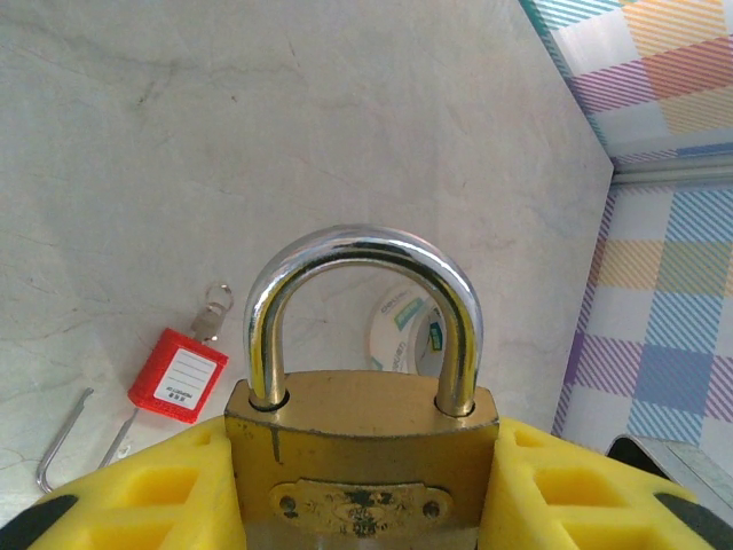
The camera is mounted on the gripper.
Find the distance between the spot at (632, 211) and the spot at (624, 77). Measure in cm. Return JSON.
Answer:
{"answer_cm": 26.2}
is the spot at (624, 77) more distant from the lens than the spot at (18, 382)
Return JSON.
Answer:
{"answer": true}
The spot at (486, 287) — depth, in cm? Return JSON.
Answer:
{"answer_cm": 51.0}
